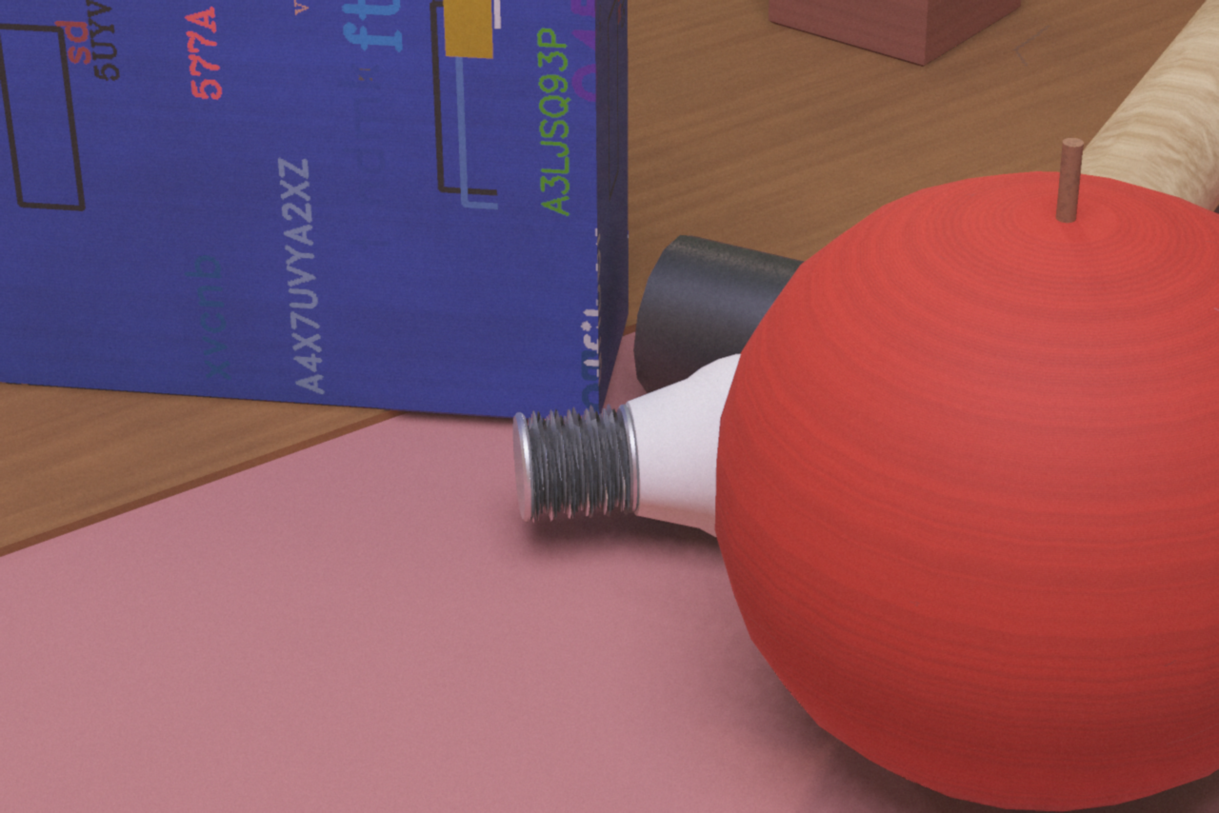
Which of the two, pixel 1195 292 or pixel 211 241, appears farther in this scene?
pixel 211 241

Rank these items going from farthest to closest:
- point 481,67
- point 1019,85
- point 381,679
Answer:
point 1019,85
point 481,67
point 381,679

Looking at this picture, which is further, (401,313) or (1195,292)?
(401,313)

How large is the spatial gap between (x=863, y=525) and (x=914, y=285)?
30mm

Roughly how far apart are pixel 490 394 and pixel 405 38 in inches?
2.45

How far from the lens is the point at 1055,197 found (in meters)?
0.323

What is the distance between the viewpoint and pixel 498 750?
0.355m

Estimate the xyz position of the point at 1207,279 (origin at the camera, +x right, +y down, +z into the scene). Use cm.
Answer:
(7.1, -1.5, 31.1)

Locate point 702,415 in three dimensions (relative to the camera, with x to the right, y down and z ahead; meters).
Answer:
(0.014, 0.001, 0.382)

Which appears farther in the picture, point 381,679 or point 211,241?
point 211,241

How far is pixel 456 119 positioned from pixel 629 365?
0.064 metres

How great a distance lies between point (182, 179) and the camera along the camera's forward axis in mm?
409

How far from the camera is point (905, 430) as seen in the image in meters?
0.303

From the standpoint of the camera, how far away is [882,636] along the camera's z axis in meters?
0.308

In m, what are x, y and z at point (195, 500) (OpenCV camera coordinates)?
(-0.064, 0.015, 0.408)

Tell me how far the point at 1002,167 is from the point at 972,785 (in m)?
0.206

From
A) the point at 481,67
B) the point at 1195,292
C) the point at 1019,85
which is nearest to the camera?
the point at 1195,292

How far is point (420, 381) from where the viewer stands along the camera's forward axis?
42.3 centimetres

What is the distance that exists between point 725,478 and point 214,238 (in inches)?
4.71

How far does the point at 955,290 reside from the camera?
1.015ft

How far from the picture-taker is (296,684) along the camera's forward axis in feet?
1.205

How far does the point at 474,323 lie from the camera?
415mm

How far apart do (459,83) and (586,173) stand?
0.024 meters
